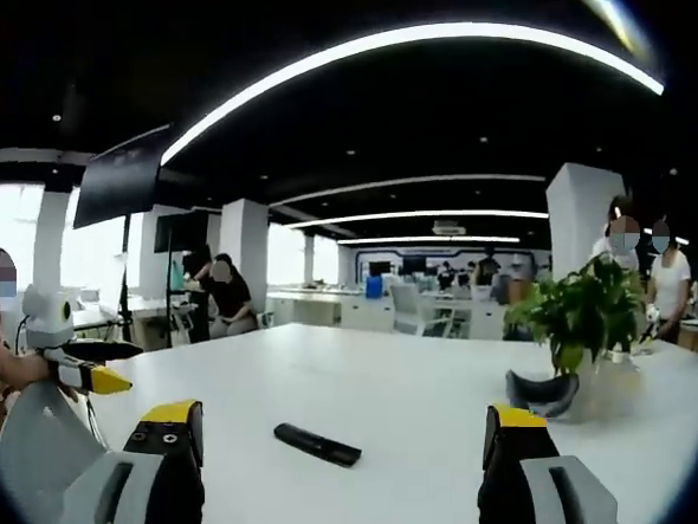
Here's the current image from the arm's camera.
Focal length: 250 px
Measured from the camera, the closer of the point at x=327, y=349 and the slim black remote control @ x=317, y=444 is the slim black remote control @ x=317, y=444.
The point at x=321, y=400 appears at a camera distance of 0.5 m.
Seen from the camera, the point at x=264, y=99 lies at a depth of 1.8 m.
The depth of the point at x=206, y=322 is 2.2 m.
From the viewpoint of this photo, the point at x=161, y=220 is 1.6 m away.
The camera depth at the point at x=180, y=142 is 1.9 m.
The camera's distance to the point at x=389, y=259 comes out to 5.2 m.
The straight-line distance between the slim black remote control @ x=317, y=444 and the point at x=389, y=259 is 5.0 m.
